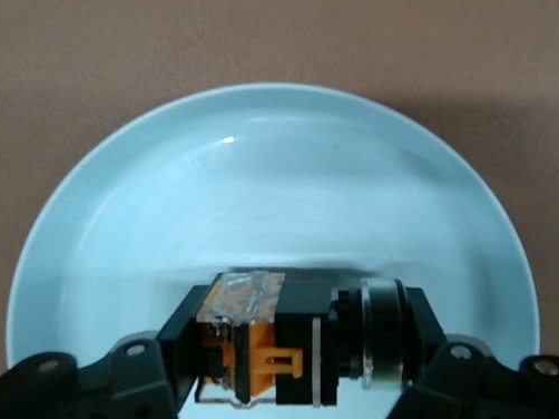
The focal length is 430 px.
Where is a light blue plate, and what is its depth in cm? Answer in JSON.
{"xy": [292, 176], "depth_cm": 16.0}
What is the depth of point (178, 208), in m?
0.16
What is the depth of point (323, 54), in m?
0.16
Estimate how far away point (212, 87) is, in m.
0.16
